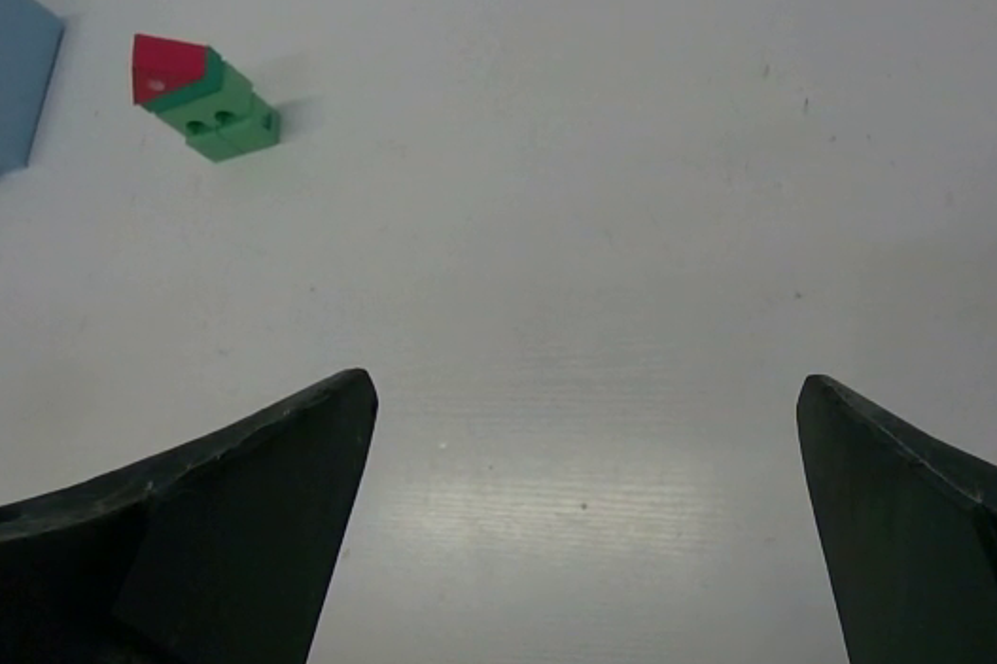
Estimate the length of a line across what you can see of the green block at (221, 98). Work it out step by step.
Real size ~ 6.3 cm
Endpoints: (178, 131), (246, 80)
Apparent size = sqrt((246 - 178)**2 + (131 - 80)**2) = 85 px
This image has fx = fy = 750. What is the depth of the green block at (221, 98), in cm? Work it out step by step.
Distance from the camera = focal length * real size / apparent size = 750 * 6.3 / 85 = 55.6 cm
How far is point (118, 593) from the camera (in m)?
0.075
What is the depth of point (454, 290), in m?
0.470
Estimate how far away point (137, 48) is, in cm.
48.9
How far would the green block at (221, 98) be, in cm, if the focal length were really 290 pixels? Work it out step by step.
Distance from the camera = focal length * real size / apparent size = 290 * 6.3 / 85 = 21.5 cm
